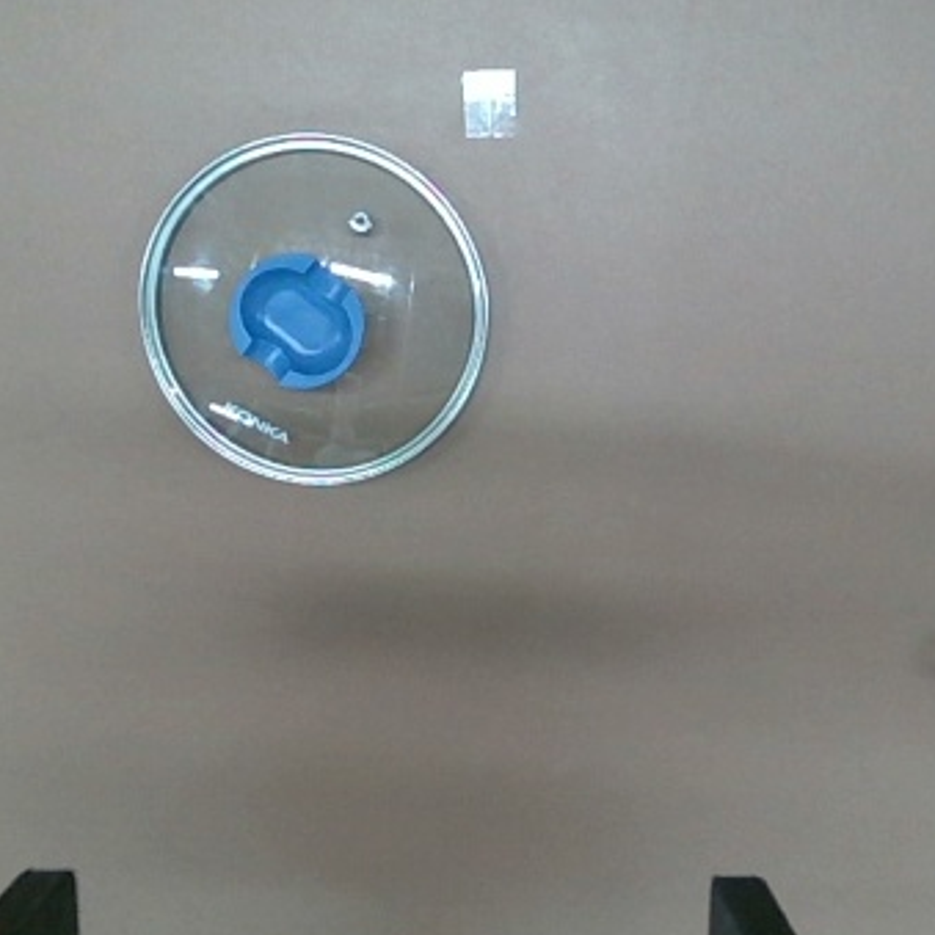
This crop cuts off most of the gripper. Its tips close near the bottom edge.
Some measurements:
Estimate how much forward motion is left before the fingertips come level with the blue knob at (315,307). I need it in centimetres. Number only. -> 32.8
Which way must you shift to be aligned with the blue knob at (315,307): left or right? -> left
